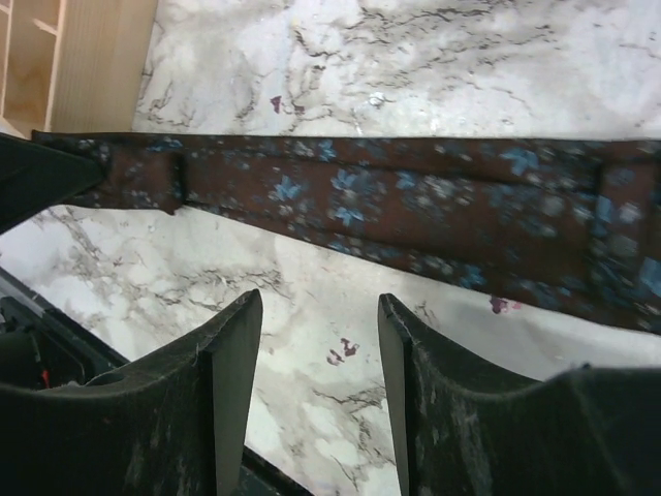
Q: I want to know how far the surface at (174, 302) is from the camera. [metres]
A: 0.287
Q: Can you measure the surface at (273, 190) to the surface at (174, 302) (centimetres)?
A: 12.9
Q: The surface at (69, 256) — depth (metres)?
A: 0.373
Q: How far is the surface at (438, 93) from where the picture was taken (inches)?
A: 6.7
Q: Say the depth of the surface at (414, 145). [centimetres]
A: 17.3
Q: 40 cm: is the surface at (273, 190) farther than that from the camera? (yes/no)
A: No.
